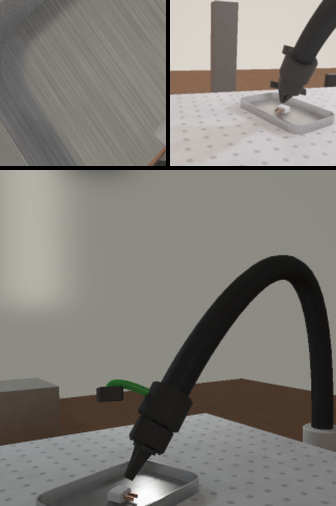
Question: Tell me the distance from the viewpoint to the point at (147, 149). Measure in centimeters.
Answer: 14.9 cm

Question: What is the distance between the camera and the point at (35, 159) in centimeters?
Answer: 16.6 cm

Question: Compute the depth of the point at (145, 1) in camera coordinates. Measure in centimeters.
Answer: 15.7 cm

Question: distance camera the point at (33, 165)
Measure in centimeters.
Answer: 16.2 cm

